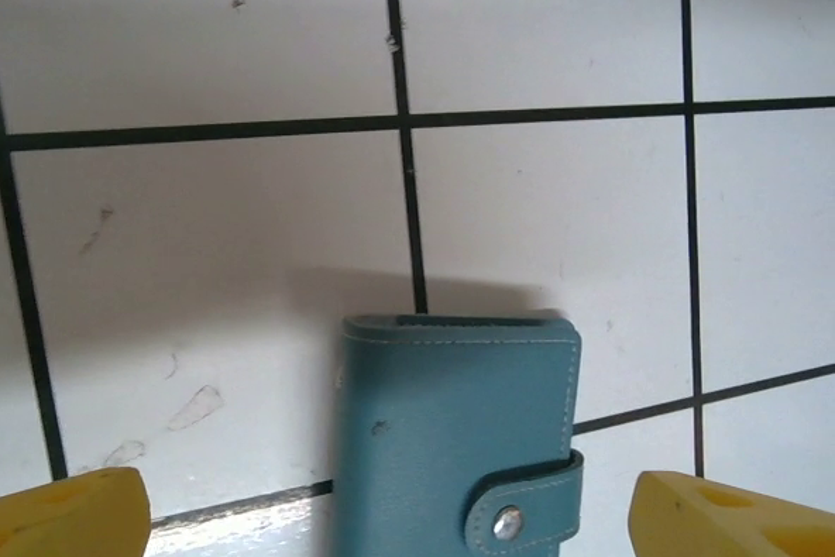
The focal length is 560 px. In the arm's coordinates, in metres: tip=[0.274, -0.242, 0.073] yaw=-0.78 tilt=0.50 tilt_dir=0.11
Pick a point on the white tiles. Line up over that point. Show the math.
White tiles: at (215, 234)
Going straight down, the gripper lands at: (312, 398)
Error right in the picture: about -0.025 m
Error up in the picture: about 0.046 m
Picture right, in the arm's axes = (cos(yaw), sin(yaw)) = (cos(-0.78), sin(-0.78)) = (0.711, -0.703)
Picture up, in the arm's axes = (-sin(yaw), cos(yaw)) = (0.703, 0.711)
Move = error right * picture right + error up * picture up = -0.025 * (0.711, -0.703) + 0.046 * (0.703, 0.711) = (0.015, 0.050) m
Goal = tip + move = (0.274, -0.242) + (0.015, 0.050) = (0.289, -0.192) m
Length of the move = sqrt(0.015^2 + 0.050^2) = 0.052 m
Lined up to begin with (within 0.02 m)? 0.052 >= 0.02, so no
